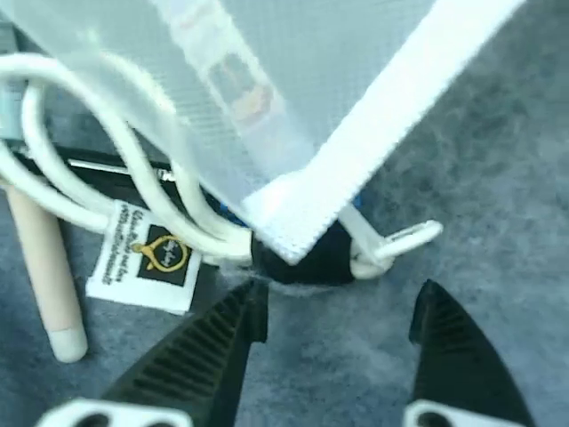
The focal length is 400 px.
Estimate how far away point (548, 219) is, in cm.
11.6
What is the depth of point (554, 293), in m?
0.122
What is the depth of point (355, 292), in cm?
13.2
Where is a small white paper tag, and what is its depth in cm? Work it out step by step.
Pixel: (145, 269)
Endpoints: (102, 247), (196, 279)
Size in the image = sqrt((196 - 102)^2 + (279 - 247)^2) = 99 px
Actual size ≈ 2.9 cm
Distance from the camera = focal length * actual size / size in the image = 400 * 2.9 / 99 = 11.7 cm
